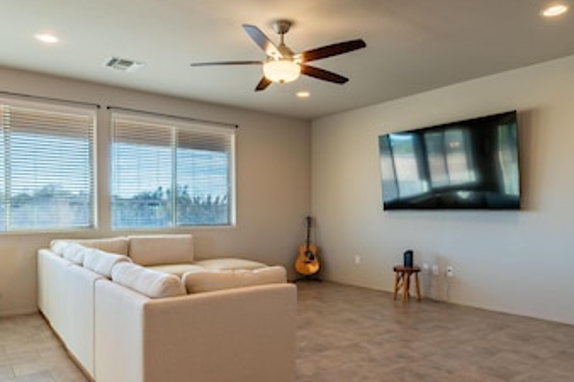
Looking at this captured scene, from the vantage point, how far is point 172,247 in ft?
17.3

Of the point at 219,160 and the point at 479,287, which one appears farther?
the point at 219,160

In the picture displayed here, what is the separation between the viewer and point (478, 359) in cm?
329

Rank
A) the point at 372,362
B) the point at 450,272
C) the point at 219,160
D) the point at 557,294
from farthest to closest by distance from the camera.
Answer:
the point at 219,160
the point at 450,272
the point at 557,294
the point at 372,362

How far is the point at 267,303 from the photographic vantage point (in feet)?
7.90

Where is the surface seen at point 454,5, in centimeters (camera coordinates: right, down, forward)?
(127, -139, 336)

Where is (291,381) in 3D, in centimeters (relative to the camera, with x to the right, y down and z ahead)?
(2, 118, 248)

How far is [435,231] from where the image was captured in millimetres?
5560

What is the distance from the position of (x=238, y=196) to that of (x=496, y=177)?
360cm

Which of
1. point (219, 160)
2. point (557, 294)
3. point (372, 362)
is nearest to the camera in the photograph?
point (372, 362)

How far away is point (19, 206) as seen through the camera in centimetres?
479

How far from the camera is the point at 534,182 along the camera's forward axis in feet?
15.2

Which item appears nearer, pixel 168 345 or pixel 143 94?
pixel 168 345

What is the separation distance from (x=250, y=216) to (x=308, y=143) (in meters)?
1.75

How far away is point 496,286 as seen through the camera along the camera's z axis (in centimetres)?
490

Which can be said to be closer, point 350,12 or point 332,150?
point 350,12

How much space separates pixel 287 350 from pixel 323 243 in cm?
476

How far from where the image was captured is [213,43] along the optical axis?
4.03m

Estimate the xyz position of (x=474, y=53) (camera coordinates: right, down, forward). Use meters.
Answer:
(1.88, -1.35, 4.37)

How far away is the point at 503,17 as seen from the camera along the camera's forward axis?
357cm

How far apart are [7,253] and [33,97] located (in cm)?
179

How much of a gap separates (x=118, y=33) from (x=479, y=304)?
4.89m

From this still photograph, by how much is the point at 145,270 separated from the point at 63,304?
1584mm
